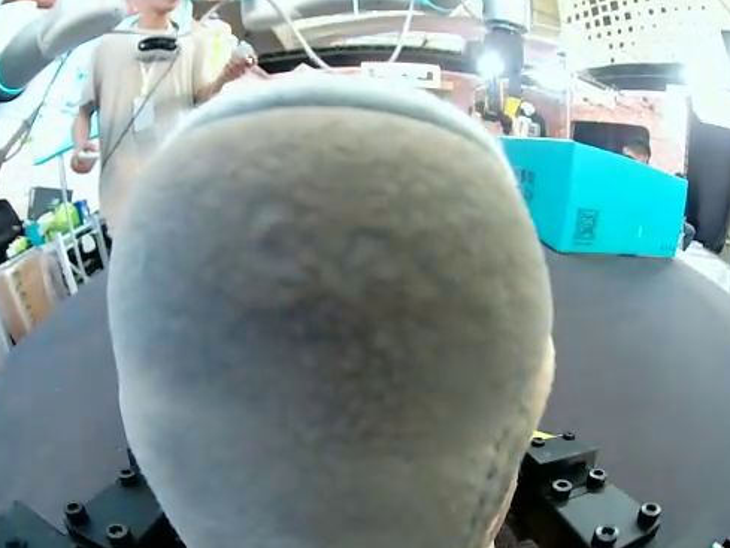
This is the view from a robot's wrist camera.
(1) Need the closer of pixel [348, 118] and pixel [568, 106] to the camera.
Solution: pixel [348, 118]
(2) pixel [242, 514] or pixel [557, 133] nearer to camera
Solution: pixel [242, 514]
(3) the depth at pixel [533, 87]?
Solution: approximately 429.2 cm
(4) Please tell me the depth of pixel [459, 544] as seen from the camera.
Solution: approximately 4.0 cm
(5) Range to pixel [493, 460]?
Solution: approximately 4.2 cm
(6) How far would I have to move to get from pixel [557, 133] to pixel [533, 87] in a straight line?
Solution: approximately 95.6 cm
